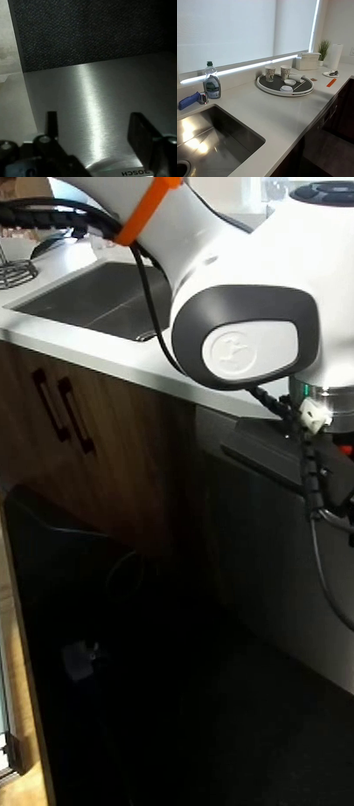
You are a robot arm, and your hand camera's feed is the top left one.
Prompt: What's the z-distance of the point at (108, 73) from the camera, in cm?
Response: It's roughly 79.8 centimetres from the lens.

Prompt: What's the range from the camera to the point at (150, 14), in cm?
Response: It's about 98.9 centimetres away.

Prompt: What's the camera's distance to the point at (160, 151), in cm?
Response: Approximately 12.9 centimetres.

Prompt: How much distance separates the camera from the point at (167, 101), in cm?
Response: It's roughly 56.5 centimetres from the lens.

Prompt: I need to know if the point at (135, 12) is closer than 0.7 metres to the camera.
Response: no

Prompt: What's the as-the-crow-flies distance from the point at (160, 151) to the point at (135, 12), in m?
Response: Roughly 0.916 metres.

